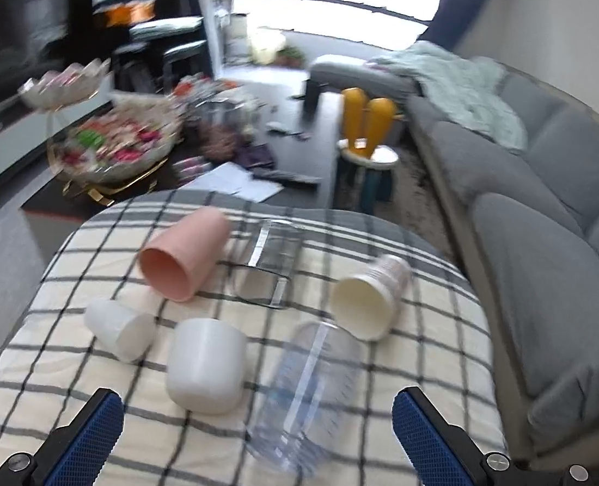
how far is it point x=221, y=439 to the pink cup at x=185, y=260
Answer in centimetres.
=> 17.4 cm
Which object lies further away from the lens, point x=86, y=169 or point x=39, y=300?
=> point x=86, y=169
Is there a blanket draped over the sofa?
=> Yes, a pale green one.
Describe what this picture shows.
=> Several cups and clear containers rest on a checked cloth in front of a robot gripper, in a living room with a grey sofa and a cluttered dark table behind.
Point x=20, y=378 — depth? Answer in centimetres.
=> 23.6 cm
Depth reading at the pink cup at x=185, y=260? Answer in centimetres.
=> 31.7 cm
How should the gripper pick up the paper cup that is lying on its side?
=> Grip it gently around its sides so the thin wall doesn't get crushed.
